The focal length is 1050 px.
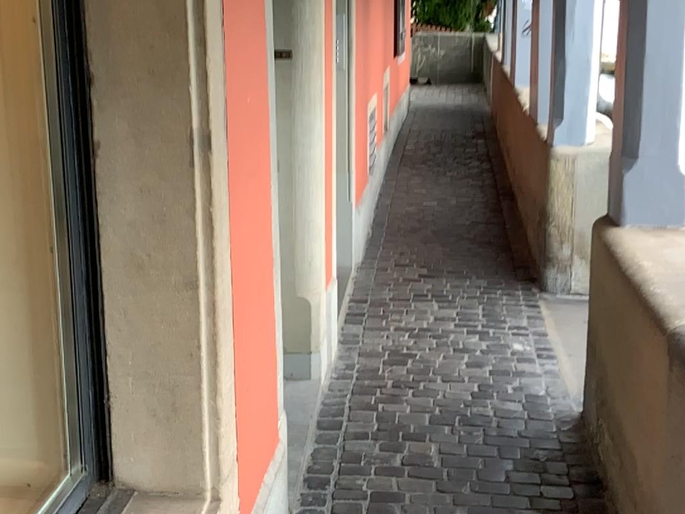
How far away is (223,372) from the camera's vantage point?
2.04 m

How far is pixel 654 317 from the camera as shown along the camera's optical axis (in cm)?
257

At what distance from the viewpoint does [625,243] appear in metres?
3.25

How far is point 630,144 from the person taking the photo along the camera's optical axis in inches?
134

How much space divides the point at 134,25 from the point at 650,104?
2.02 m

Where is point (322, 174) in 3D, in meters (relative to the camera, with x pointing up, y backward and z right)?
(0.33, -4.17, -0.08)

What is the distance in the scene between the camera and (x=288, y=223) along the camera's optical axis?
3.55 metres

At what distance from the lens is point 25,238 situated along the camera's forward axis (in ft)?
6.65

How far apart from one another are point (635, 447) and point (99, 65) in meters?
1.72

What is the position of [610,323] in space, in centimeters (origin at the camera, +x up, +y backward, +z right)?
(-20, -321, 82)

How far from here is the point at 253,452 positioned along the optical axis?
2399 mm

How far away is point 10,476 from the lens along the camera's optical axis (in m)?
2.18

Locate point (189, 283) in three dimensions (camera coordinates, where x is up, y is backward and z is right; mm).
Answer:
(-49, -1949, -283)

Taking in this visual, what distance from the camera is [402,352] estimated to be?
4.56 metres
